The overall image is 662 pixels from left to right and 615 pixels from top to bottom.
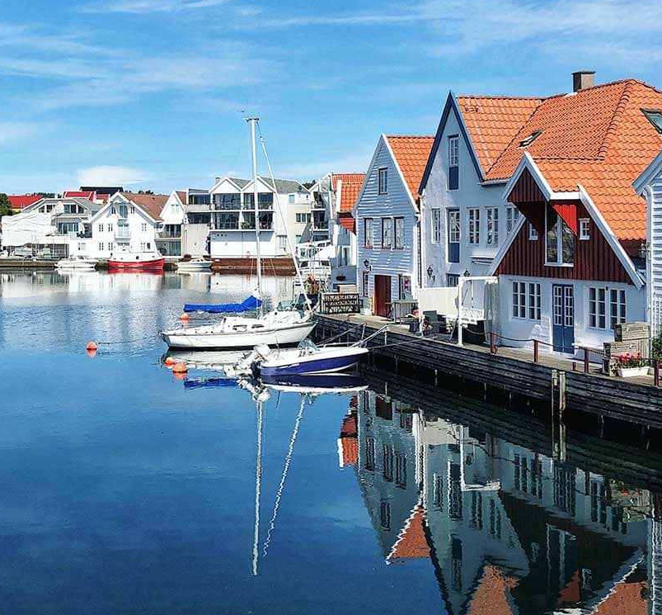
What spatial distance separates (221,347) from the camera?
176ft

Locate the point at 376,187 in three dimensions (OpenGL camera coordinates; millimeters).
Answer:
(2628, 6929, -57879)

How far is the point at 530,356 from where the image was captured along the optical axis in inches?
1495

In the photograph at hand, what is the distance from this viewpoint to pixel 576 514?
24491 mm

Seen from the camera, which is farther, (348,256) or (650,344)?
(348,256)

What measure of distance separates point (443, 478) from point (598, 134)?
1841 centimetres

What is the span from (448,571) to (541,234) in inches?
785

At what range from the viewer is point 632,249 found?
34219mm

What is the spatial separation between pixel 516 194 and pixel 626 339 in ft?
26.2

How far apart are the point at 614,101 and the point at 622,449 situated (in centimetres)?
1762

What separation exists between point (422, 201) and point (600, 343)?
62.7 feet

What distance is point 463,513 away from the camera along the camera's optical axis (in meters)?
24.9

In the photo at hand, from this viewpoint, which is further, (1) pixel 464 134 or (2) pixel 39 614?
(1) pixel 464 134

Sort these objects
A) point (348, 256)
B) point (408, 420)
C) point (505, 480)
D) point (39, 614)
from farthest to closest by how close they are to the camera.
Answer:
point (348, 256) > point (408, 420) > point (505, 480) > point (39, 614)

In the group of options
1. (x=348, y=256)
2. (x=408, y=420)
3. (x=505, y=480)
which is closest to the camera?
(x=505, y=480)

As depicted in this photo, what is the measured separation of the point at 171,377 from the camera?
46.9 metres

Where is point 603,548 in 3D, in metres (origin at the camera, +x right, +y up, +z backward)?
(5.95, -5.25, -21.93)

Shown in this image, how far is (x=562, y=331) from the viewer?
37.2 meters

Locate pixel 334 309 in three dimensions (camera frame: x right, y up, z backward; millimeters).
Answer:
(195, -142, -59076)

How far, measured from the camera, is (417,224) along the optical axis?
5296 cm

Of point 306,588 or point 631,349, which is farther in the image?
point 631,349

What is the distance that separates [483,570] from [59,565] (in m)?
8.76

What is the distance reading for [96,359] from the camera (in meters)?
52.5
